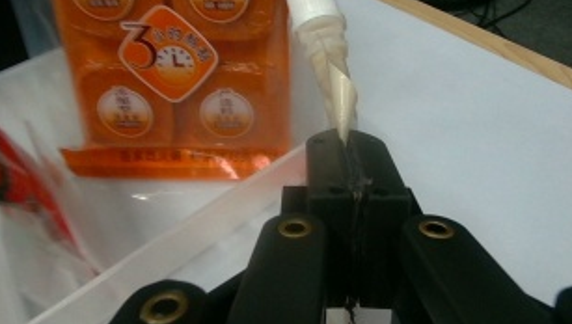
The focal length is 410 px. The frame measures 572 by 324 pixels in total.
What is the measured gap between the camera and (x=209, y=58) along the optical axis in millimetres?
251

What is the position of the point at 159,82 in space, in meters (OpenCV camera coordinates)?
(-0.081, -0.051, 0.260)

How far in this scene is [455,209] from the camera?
0.873 ft

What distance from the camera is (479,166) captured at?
0.28 m

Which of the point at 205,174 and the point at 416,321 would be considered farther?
the point at 205,174

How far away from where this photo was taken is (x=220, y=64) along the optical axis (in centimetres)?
25.3

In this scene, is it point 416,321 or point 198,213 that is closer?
point 416,321

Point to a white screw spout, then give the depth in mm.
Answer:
(323, 17), 114 mm

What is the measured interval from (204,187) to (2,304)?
0.14 m

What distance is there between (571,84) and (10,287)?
45.9cm

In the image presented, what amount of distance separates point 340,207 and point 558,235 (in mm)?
234

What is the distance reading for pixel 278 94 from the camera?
0.888ft

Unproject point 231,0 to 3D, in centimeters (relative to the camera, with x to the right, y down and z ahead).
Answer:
(-3.1, -9.3, 23.1)

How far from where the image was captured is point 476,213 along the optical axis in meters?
0.26

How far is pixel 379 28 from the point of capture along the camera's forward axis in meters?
0.40

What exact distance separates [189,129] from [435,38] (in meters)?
0.25

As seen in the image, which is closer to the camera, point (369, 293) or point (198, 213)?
point (369, 293)

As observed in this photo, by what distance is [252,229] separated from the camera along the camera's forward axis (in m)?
0.27
